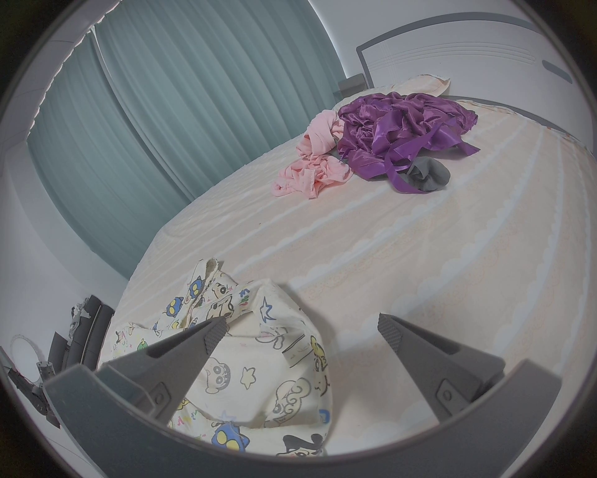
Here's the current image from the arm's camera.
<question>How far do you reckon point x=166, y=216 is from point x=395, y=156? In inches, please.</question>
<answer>71.2 inches.</answer>
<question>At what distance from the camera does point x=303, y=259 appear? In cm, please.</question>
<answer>20.0 centimetres.</answer>
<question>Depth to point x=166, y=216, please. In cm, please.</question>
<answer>130.2 centimetres.</answer>
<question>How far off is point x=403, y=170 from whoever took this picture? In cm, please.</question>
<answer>20.5 centimetres.</answer>
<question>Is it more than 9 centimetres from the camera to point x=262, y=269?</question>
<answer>Yes.</answer>
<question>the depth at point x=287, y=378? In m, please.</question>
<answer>0.112 metres.</answer>
